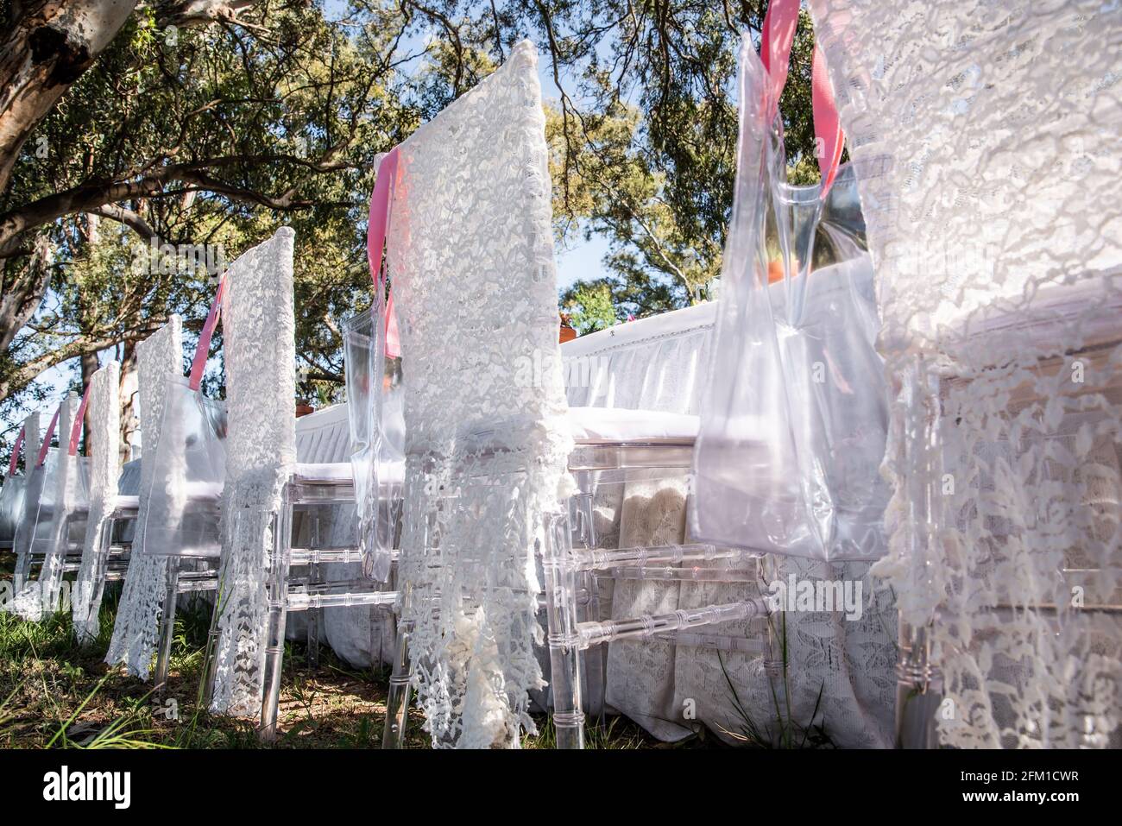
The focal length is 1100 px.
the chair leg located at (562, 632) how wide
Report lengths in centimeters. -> 3.0 centimeters
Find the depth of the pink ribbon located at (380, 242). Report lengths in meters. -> 1.594 meters
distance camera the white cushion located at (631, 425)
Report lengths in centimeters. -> 137.0 centimeters
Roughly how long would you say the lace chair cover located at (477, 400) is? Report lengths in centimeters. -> 80.1 centimeters
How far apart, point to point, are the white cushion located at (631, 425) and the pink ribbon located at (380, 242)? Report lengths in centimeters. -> 49.1 centimeters
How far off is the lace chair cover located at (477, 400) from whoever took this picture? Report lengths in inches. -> 50.1 inches
